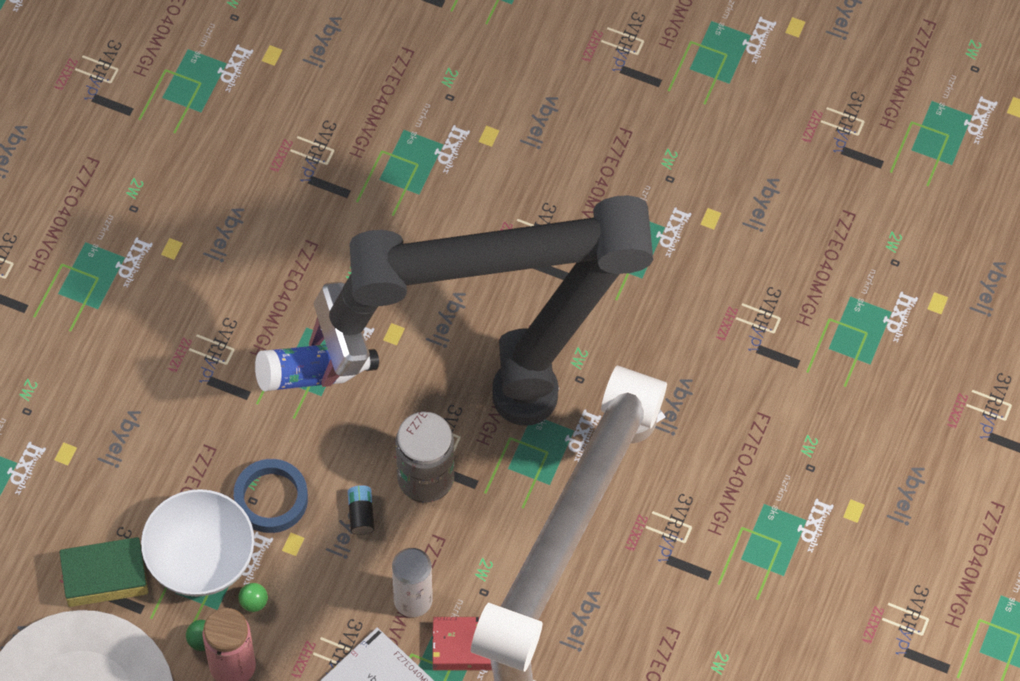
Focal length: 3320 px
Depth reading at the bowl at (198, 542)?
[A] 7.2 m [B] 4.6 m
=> B
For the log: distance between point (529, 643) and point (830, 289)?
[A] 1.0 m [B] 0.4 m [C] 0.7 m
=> A
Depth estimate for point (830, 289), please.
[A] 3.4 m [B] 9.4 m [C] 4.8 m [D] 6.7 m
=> C
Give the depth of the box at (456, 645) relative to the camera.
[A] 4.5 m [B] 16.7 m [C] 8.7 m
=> A
